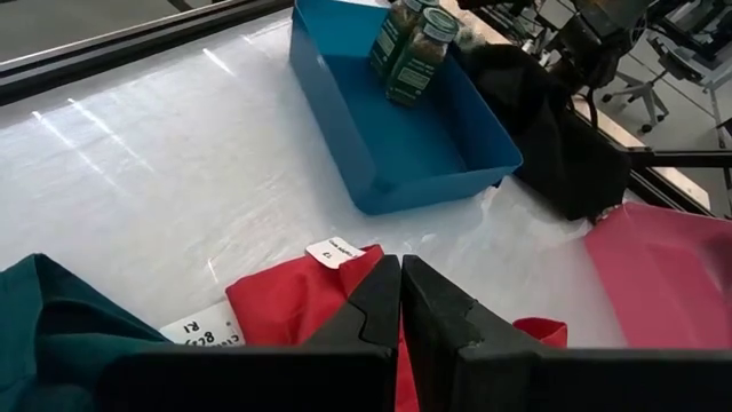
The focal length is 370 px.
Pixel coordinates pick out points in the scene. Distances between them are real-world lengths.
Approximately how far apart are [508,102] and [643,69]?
13.089 feet

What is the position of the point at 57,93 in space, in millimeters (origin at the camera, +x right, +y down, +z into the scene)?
(-259, -97, 305)

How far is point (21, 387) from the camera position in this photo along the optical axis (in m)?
0.171

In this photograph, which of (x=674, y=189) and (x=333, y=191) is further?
(x=674, y=189)

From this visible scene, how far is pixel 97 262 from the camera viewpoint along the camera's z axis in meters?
0.251

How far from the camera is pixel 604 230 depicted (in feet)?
1.444

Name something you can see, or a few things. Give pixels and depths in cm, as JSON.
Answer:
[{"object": "dark green cloth", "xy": [52, 332], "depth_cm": 19.7}]

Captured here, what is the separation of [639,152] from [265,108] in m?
0.544

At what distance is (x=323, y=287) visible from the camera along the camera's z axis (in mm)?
273

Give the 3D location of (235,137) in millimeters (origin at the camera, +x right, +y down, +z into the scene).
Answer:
(-127, -68, 350)

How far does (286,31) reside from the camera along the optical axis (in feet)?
1.529

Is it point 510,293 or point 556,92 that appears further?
point 556,92

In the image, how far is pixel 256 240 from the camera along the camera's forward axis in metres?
0.303

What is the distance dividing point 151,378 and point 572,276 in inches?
18.48

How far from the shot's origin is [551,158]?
469 mm

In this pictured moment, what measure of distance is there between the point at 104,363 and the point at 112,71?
0.271 metres

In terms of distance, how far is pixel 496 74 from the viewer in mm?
497
